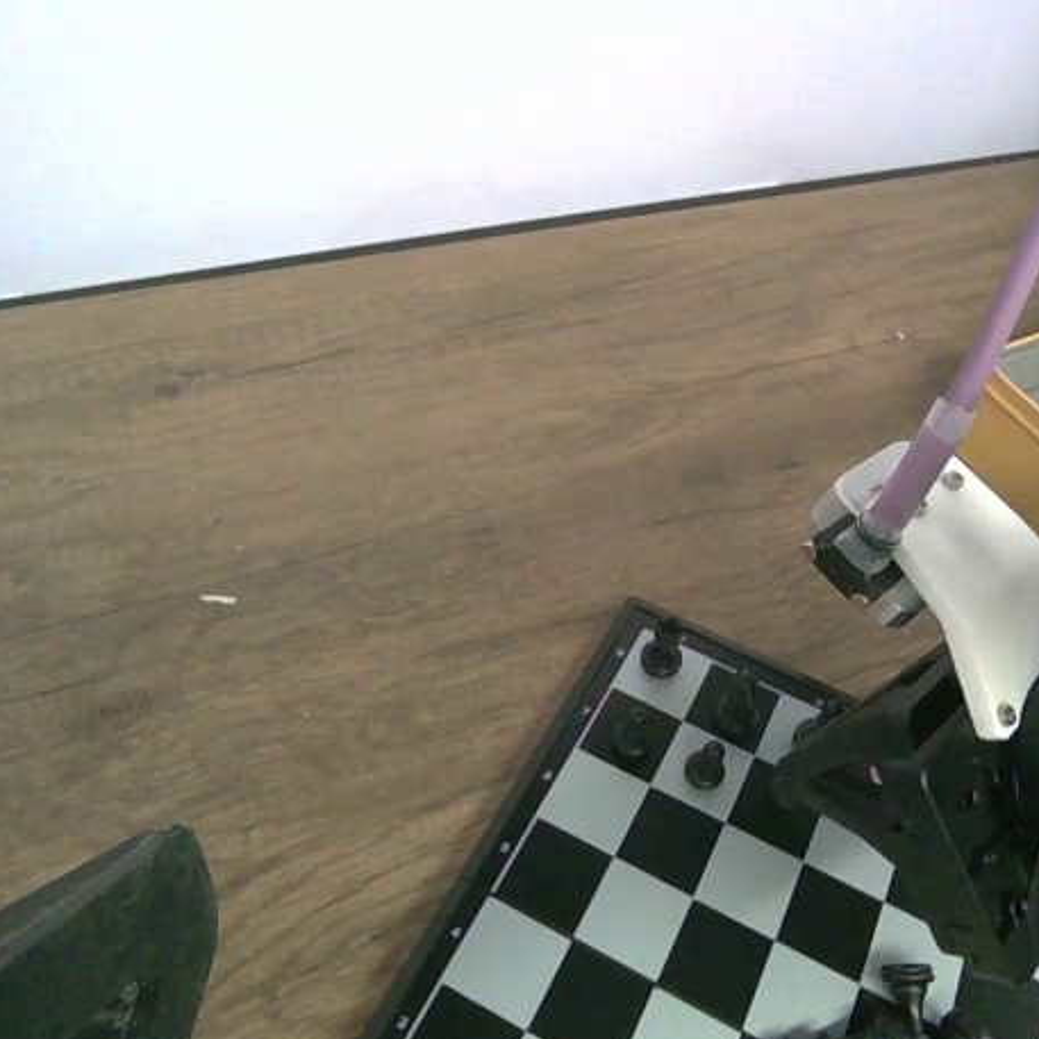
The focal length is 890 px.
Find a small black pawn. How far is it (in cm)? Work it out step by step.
Position in the image: (662, 658)
Endpoints: (661, 621), (661, 678)
Size in pixels = 678 - 621 = 57 px
Physical size ≈ 2.3 cm
Distance = focal length × physical size / size in pixels = 890 × 2.3 / 57 = 35.9 cm
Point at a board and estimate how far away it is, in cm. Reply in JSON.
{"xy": [642, 926], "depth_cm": 30.9}
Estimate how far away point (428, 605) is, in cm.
40.2
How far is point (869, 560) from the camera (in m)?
0.232
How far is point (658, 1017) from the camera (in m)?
0.292
